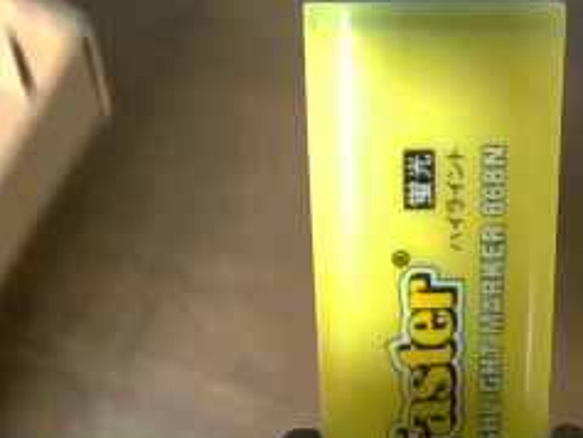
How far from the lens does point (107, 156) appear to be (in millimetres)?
290

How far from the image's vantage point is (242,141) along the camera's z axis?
29.3cm

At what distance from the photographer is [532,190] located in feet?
0.244

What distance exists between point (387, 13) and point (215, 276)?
0.217 metres

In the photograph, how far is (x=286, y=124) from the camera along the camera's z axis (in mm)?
294

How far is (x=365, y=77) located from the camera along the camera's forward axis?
7.4cm

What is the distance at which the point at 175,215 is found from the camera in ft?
0.942

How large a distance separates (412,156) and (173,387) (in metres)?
0.217

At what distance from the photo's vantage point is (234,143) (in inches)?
11.51

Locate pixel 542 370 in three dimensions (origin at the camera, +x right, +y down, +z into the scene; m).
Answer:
(0.026, 0.016, 0.079)

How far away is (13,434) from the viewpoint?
273 millimetres

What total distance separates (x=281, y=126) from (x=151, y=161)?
0.047m

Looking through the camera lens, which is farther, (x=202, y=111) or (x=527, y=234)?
(x=202, y=111)

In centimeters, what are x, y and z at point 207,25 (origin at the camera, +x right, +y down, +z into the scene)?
(-2.9, -7.1, 30.1)

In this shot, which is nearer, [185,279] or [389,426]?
[389,426]

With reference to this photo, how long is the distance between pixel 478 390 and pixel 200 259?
0.212 m

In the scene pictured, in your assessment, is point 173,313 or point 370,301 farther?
point 173,313

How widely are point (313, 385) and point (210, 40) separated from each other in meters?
0.130

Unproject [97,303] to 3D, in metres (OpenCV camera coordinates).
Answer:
(-0.063, 0.028, 0.281)

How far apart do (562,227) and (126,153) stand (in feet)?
0.524

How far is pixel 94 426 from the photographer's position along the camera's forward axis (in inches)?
10.77
